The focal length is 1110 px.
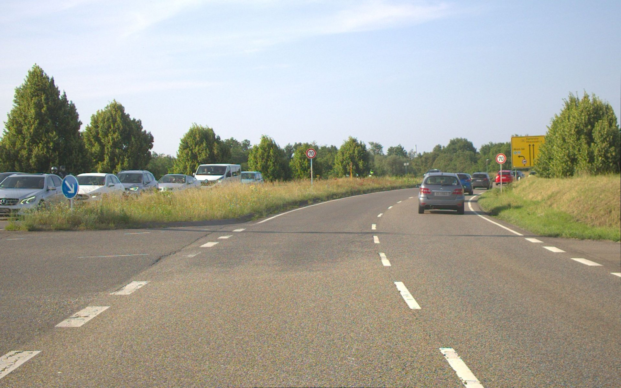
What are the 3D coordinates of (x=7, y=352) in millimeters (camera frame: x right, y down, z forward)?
(-2510, 1344, 9241)

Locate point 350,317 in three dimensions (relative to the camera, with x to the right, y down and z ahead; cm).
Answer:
(44, 134, 1181)

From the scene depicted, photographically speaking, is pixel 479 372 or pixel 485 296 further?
pixel 485 296

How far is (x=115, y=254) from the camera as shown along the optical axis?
2017 centimetres

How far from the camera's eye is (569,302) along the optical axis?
44.5ft

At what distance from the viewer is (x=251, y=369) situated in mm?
8660

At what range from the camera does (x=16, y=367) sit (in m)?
8.57

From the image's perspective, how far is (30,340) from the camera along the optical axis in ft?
32.6

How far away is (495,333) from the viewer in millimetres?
10783

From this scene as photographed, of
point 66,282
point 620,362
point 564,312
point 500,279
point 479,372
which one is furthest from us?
point 500,279

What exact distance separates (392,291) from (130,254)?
23.6 ft

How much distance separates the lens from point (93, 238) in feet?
79.9

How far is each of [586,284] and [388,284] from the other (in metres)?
2.89

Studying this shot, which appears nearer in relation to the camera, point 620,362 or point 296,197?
point 620,362

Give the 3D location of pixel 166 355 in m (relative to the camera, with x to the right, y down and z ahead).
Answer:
(-1.19, 1.38, 9.26)

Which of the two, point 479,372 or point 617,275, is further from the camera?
point 617,275

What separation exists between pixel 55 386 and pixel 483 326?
194 inches

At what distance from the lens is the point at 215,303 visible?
12891mm

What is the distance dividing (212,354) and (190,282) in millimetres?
5974

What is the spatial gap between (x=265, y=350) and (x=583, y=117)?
5474 centimetres

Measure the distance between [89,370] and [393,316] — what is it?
423cm

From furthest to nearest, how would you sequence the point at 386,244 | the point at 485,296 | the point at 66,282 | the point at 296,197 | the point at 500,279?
the point at 296,197
the point at 386,244
the point at 500,279
the point at 66,282
the point at 485,296

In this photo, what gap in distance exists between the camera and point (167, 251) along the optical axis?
2117 centimetres
